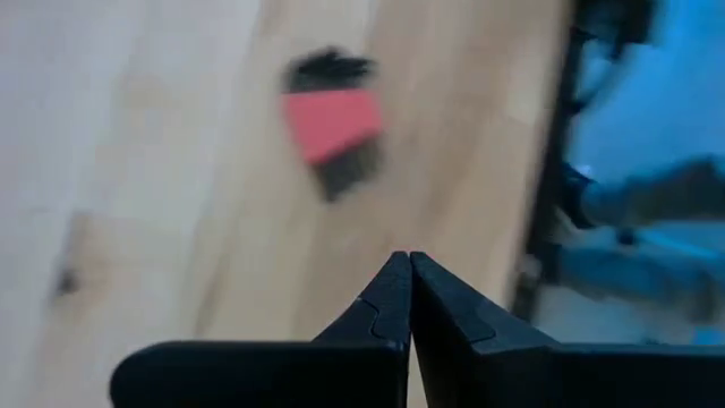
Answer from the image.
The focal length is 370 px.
deeper of the spot at (49, 326) and the spot at (535, 192) = the spot at (535, 192)
closer to viewer the spot at (471, 119) vs the spot at (110, 292) = the spot at (110, 292)
measured depth of the spot at (23, 292) = 13.1 cm
